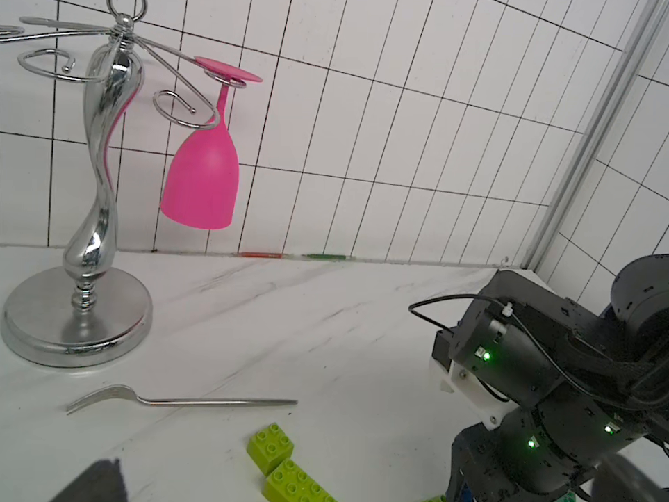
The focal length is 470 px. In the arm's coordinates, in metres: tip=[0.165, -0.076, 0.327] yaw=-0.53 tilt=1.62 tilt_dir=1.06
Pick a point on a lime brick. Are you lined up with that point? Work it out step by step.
Lime brick: pixel (293, 493)
Where the gripper would land, going straight down: below the image
Error right in the image ≈ 0.046 m
Error up in the image ≈ 0.215 m
Image right, in the arm's axes = (cos(yaw), sin(yaw)) = (cos(-0.53), sin(-0.53)) = (0.863, -0.506)
Image up, in the arm's axes = (-sin(yaw), cos(yaw)) = (0.506, 0.863)
Move = error right · image right + error up · image up = 0.046 · (0.863, -0.506) + 0.215 · (0.506, 0.863) = (0.148, 0.162) m
Goal = tip + move = (0.165, -0.076) + (0.148, 0.162) = (0.313, 0.086) m
Distance to move = √(0.148² + 0.162²) = 0.219 m
Lined up (within 0.02 m)? 0.219 ≥ 0.02, so no
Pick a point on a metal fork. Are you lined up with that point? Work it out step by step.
Metal fork: pixel (117, 391)
Where the gripper would land, going straight down: below the image
Error right in the image ≈ -0.135 m
Error up in the image ≈ 0.285 m
Image right, in the arm's axes = (cos(yaw), sin(yaw)) = (cos(-0.53), sin(-0.53)) = (0.863, -0.506)
Image up, in the arm's axes = (-sin(yaw), cos(yaw)) = (0.506, 0.863)
Move = error right · image right + error up · image up = -0.135 · (0.863, -0.506) + 0.285 · (0.506, 0.863) = (0.028, 0.314) m
Goal = tip + move = (0.165, -0.076) + (0.028, 0.314) = (0.193, 0.238) m
Distance to move = √(0.028² + 0.314²) = 0.315 m
Lined up (within 0.02 m)? 0.315 ≥ 0.02, so no
